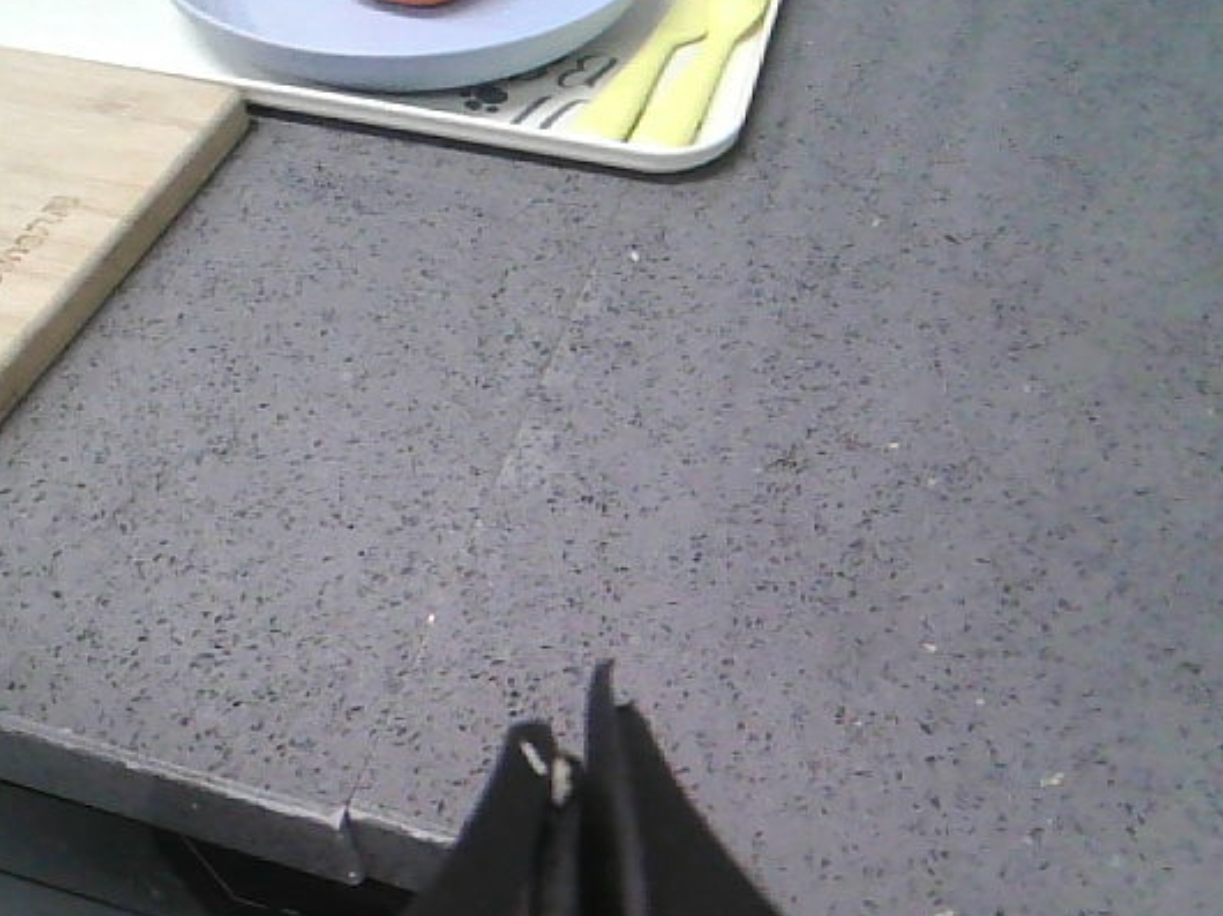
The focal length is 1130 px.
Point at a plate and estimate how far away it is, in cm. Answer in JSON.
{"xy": [296, 24], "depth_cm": 51.3}
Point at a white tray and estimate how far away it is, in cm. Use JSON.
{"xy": [111, 14], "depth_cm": 51.8}
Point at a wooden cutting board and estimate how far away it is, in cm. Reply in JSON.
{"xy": [3, 181], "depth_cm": 42.0}
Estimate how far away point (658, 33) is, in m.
0.500
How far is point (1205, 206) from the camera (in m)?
0.432
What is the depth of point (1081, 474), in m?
0.343
